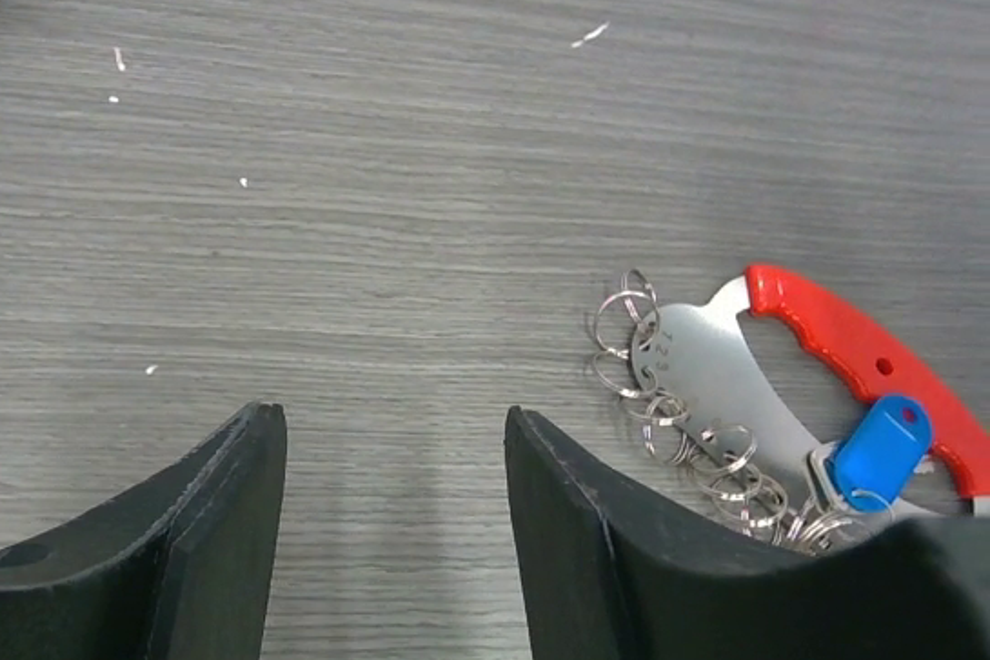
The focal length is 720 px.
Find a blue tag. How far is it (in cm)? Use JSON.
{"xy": [874, 464], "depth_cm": 23.4}
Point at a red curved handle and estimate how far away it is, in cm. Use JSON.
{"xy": [838, 333], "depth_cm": 25.5}
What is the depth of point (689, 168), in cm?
27.8
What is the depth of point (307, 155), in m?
0.25
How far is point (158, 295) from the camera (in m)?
0.23
